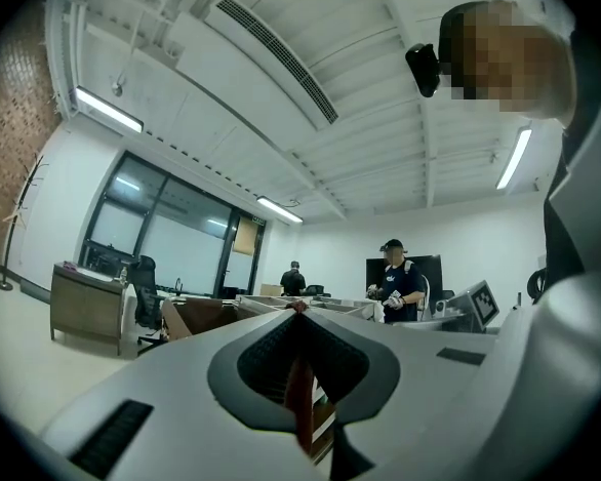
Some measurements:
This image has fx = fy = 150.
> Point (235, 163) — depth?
It's roughly 99.9 inches from the lens.
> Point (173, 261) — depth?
It's roughly 100.0 inches from the lens.
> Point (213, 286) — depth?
It's roughly 125.5 inches from the lens.
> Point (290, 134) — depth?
It's roughly 57.1 inches from the lens.
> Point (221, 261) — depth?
It's roughly 132.2 inches from the lens.
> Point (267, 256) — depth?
It's roughly 157.3 inches from the lens.
